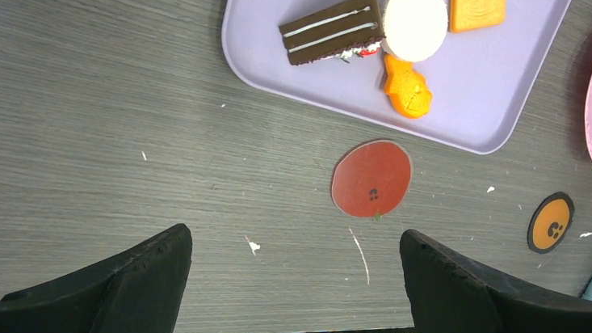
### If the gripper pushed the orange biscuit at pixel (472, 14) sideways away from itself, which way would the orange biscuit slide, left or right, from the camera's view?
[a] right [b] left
[a]

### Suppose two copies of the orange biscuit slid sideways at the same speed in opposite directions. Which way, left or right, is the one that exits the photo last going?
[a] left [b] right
[a]

